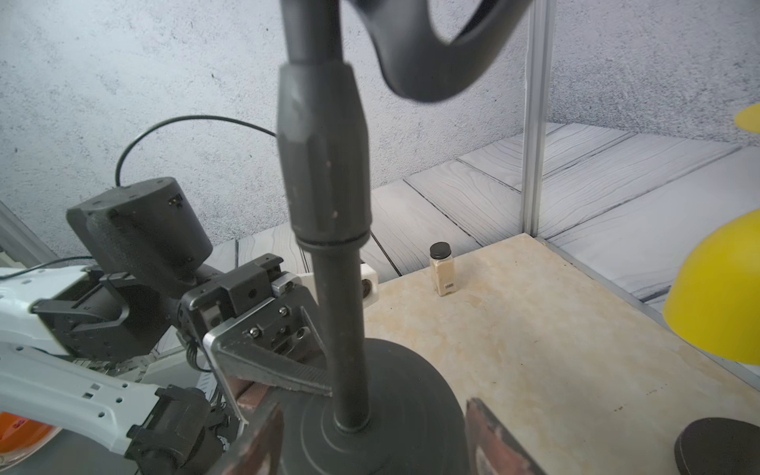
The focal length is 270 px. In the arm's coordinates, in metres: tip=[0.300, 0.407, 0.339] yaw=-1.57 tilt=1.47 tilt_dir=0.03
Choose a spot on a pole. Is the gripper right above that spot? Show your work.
Pole: at (341, 307)
Going straight down, the gripper lands at: (397, 458)
Offset right in the image ≈ -0.006 m
Offset up in the image ≈ 0.014 m
Image right, in the arm's axes = (cos(yaw), sin(yaw)) = (cos(-1.57), sin(-1.57)) = (0.001, -1.000)
Image up, in the arm's axes = (-sin(yaw), cos(yaw)) = (1.000, 0.001)
Move = offset right × image right + offset up × image up = -0.006 × (0.001, -1.000) + 0.014 × (1.000, 0.001) = (0.014, 0.006) m
New position = tip + move = (0.300, 0.407) + (0.014, 0.006) = (0.314, 0.413) m
Length of the move = √(0.014² + 0.006²) = 0.015 m
Lined up (within 0.02 m)? 0.015 < 0.02, so yes
